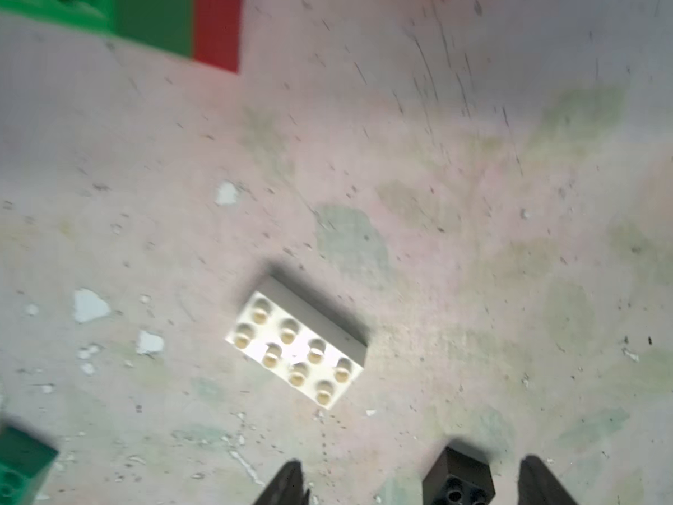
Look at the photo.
[request] Order the surface at column 462, row 247 and the surface at column 214, row 464 by distance to the camera: which is closest?
[reply] the surface at column 462, row 247
[request] How far is the surface at column 180, row 397 from me, looking through this camera?
[reply] roughly 245 mm
[request] Would you say the surface at column 18, row 443 sits under 150 mm away from the camera? True or false?
[reply] false
[request] Need depth of the surface at column 111, row 483 from the camera.
[reply] roughly 273 mm
